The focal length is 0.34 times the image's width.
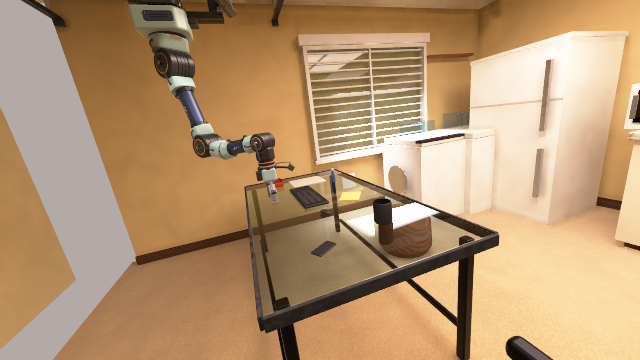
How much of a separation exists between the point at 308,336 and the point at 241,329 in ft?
1.566

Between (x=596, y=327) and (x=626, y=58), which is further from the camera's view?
(x=626, y=58)

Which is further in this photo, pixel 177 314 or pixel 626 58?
pixel 626 58

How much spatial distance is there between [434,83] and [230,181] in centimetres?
317.2

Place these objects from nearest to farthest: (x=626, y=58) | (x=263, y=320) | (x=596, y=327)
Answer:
1. (x=263, y=320)
2. (x=596, y=327)
3. (x=626, y=58)

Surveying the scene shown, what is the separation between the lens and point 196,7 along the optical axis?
2.349 m

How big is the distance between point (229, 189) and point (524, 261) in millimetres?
2938

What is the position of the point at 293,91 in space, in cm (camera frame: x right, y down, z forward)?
(-31.9, -106.6, 281.0)

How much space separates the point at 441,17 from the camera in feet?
10.703

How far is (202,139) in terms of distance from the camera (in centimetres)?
96.6

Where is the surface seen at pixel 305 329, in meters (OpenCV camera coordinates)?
(-0.095, 0.979, 1.528)

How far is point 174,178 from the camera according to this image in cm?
257.9

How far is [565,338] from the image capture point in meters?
1.270

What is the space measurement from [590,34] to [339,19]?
234.9cm

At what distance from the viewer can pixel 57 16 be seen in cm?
200.8

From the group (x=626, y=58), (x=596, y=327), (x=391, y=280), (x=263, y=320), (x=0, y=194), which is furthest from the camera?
(x=626, y=58)

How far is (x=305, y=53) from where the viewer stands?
8.763 ft

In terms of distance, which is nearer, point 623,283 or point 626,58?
point 623,283

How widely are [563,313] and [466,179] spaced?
5.192 feet

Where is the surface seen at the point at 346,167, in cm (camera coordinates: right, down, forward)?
(36.7, -17.3, 323.5)

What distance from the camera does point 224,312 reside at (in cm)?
176.1

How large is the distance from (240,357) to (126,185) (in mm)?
2129

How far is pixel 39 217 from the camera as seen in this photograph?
2.193 m
